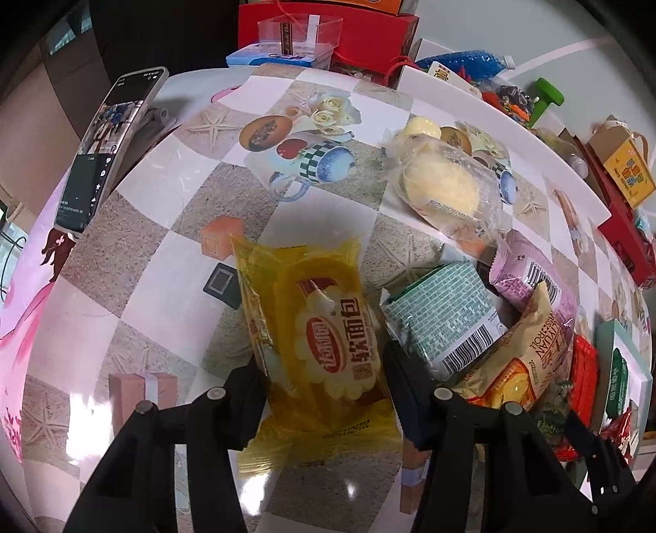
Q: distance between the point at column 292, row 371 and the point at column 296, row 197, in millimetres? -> 116
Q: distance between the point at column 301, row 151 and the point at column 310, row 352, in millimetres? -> 154
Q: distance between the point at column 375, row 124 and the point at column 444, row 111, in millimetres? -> 99
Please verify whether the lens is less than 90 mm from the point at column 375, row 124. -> No.
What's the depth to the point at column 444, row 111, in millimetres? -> 209
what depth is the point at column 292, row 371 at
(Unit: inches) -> 3.1
